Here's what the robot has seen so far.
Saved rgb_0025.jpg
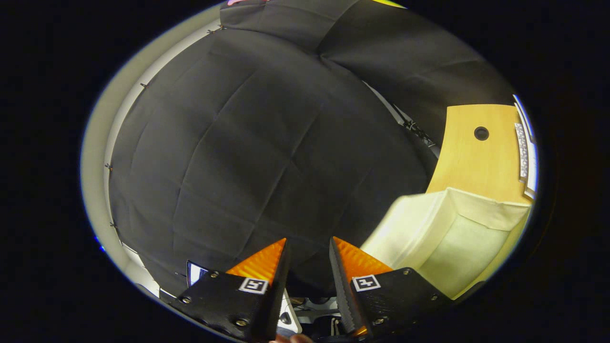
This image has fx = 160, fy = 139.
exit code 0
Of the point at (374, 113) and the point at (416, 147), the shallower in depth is the point at (374, 113).
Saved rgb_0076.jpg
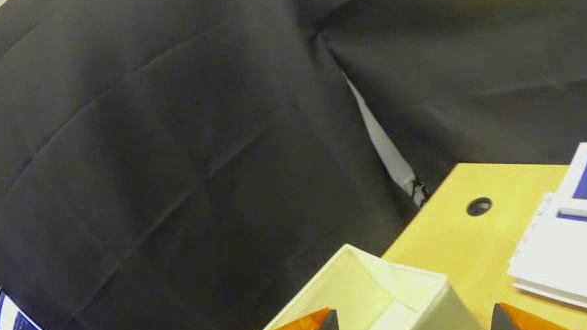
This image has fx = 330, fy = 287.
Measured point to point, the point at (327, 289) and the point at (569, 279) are 33.0 centimetres apart.
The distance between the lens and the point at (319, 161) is 103.0 centimetres.
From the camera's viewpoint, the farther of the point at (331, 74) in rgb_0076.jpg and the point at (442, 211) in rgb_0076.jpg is the point at (331, 74) in rgb_0076.jpg.
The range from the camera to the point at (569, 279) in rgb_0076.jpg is 25.4 centimetres.
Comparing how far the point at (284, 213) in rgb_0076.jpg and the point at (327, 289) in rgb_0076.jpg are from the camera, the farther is the point at (284, 213) in rgb_0076.jpg.
